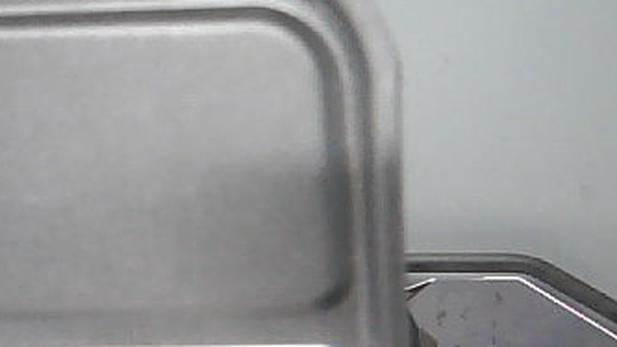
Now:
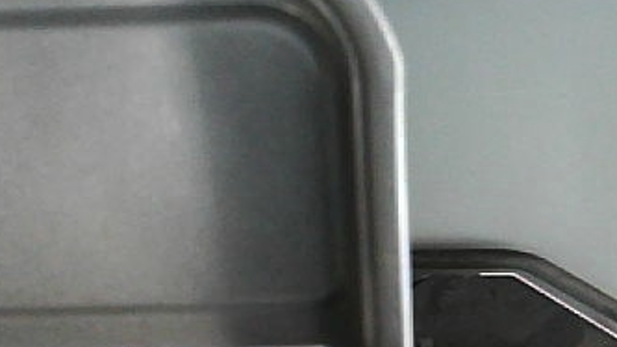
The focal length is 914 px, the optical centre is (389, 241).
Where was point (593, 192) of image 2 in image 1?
[598, 197]
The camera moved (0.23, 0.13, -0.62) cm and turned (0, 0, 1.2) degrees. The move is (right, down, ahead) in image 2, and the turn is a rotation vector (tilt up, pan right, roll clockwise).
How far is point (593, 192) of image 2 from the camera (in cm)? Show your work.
In image 1: (598, 197)
Lens distortion: small
Corrected for the turn = (598, 197) rotated by (0, 0, -1.2) degrees = (597, 193)
Shift in x = 597 − 593 = 4 px, too small to triangulate
Estimated depth ≈ 96.2 cm
